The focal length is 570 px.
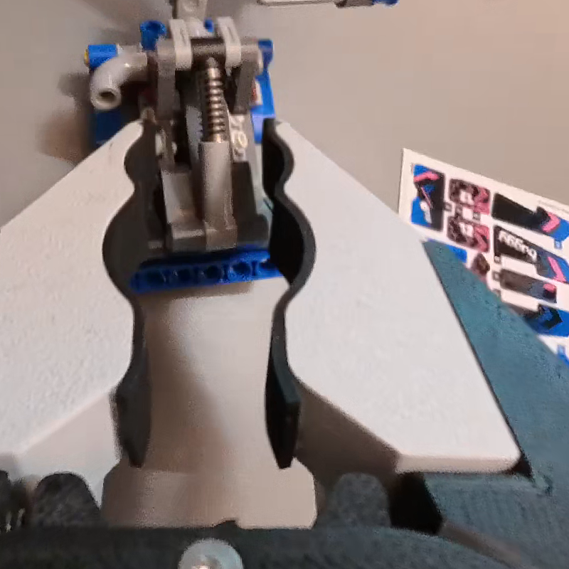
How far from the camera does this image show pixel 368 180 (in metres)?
0.209

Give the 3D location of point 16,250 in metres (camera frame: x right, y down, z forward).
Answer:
(-0.043, -0.006, 0.086)

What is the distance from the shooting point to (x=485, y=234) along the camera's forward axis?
227mm

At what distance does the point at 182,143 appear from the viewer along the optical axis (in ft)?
0.474

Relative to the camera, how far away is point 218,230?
138mm

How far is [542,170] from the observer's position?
24.5 cm

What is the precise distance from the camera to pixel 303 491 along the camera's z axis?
0.598 ft

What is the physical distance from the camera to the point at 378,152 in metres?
0.212

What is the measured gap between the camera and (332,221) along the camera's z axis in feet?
0.325

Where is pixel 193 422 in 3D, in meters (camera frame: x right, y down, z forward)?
(-0.028, 0.036, 0.171)

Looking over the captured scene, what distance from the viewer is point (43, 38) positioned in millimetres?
163

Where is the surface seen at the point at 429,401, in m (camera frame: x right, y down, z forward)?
(0.016, 0.013, 0.076)
